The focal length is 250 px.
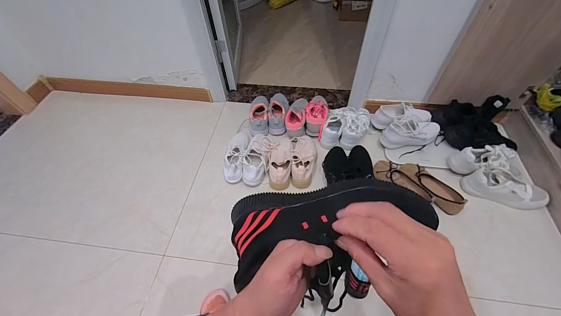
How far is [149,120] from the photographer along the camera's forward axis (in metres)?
1.189

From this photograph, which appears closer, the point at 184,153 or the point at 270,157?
the point at 270,157

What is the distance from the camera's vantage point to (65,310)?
744 millimetres

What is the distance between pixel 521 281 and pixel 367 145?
651 millimetres

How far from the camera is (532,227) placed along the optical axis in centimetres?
83.0

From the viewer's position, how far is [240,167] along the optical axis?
95.4cm

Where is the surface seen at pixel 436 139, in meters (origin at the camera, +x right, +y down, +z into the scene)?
(0.666, -0.079, 1.049)

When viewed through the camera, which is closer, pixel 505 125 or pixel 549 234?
pixel 549 234

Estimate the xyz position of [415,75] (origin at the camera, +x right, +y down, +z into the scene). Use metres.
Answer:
(0.570, -0.350, 1.038)

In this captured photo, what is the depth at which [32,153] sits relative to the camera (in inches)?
43.33

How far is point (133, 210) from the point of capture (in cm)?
94.2

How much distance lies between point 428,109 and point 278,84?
733 mm

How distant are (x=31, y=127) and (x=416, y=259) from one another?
1643mm

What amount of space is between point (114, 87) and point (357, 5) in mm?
1703

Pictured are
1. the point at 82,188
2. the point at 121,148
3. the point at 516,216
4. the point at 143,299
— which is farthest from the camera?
the point at 121,148

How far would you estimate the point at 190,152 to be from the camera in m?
1.102

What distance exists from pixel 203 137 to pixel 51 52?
3.297 feet

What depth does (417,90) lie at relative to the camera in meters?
1.063

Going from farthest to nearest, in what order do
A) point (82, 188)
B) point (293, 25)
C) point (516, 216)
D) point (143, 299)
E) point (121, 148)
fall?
1. point (293, 25)
2. point (121, 148)
3. point (82, 188)
4. point (516, 216)
5. point (143, 299)

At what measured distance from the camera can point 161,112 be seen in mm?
1200

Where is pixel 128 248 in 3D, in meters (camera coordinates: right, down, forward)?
(-0.514, 0.306, 0.848)

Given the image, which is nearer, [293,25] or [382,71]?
[382,71]

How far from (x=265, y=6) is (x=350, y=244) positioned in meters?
2.140
